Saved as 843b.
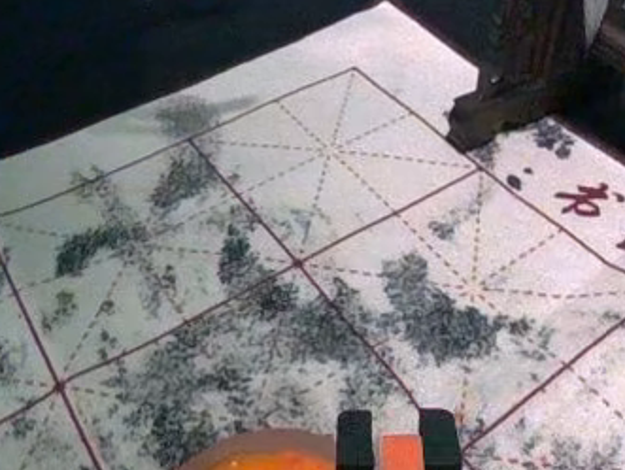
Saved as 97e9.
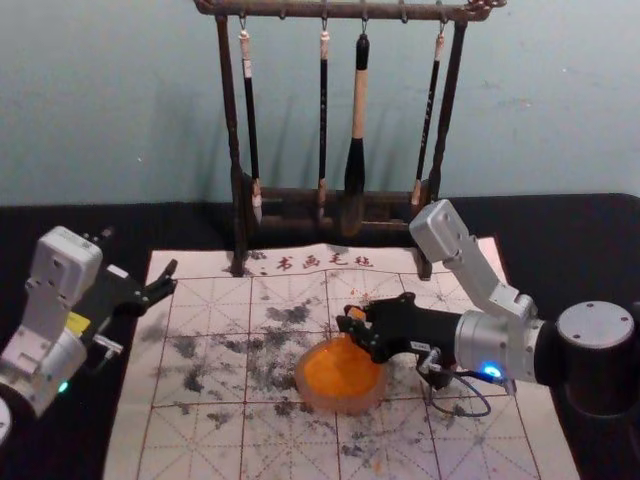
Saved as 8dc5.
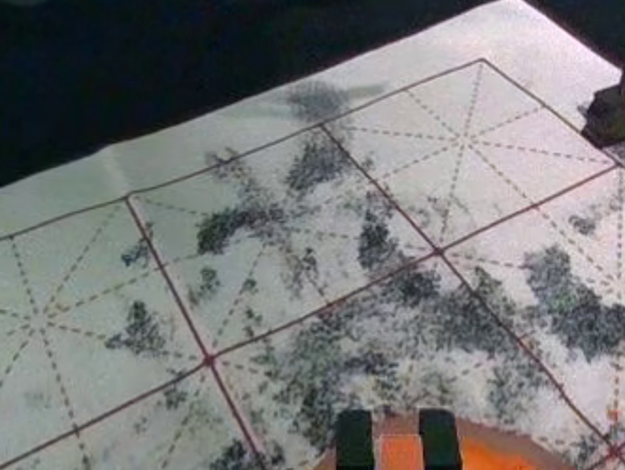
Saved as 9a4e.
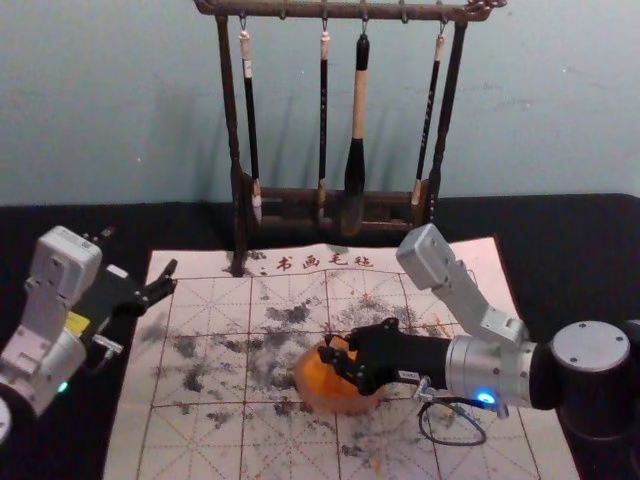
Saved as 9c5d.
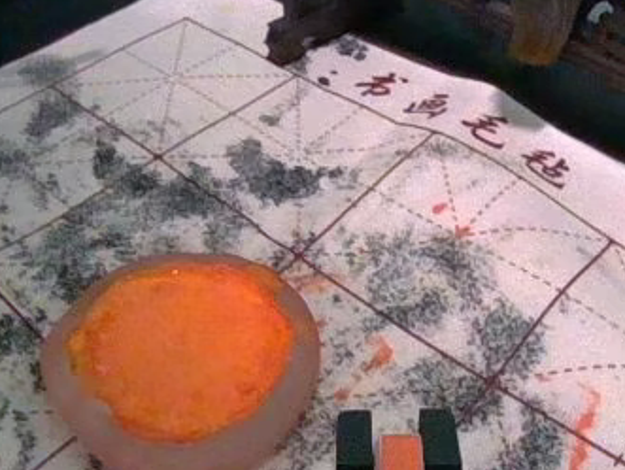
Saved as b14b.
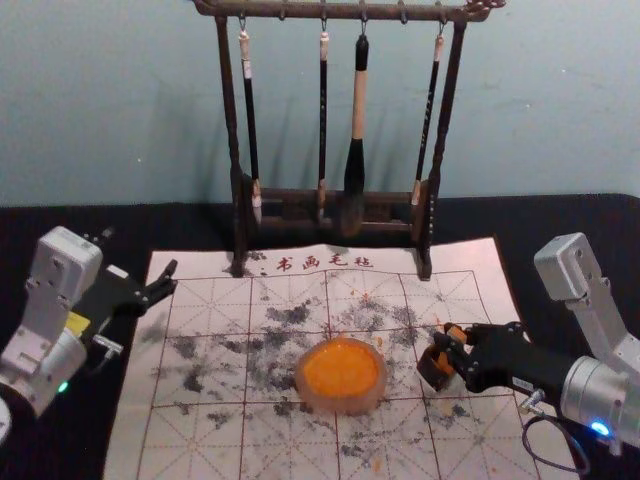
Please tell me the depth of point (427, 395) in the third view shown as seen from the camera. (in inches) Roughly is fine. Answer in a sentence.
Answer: Point (427, 395) in the third view shown sits about 10 inches away.
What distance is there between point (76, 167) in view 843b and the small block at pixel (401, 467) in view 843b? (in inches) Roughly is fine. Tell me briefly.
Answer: Somewhere around 10 inches.
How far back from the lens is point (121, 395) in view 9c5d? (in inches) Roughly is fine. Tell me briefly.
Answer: Around 10 inches.
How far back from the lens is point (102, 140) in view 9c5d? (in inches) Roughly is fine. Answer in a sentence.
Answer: It's 15 inches away.
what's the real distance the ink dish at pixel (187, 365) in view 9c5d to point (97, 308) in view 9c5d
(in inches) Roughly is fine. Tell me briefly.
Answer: Close to 2 inches.
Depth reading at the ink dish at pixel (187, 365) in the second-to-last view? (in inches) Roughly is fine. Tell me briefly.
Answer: Looks like 11 inches.
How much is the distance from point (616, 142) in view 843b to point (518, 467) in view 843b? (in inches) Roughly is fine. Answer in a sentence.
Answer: It comes to 7 inches.
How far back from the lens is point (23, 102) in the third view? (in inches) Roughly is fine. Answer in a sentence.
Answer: It's 15 inches away.
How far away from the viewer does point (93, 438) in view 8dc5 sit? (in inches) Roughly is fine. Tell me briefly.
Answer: Close to 10 inches.
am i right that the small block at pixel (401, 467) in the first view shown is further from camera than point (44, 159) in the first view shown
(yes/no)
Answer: no
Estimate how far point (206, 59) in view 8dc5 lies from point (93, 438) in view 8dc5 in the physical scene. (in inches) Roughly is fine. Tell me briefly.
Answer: About 9 inches.
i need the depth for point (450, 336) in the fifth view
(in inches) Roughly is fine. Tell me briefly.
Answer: About 11 inches.
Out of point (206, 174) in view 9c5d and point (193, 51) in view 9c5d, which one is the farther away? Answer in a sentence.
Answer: I think point (193, 51) in view 9c5d.
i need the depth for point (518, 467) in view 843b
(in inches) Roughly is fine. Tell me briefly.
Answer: 9 inches from the camera.
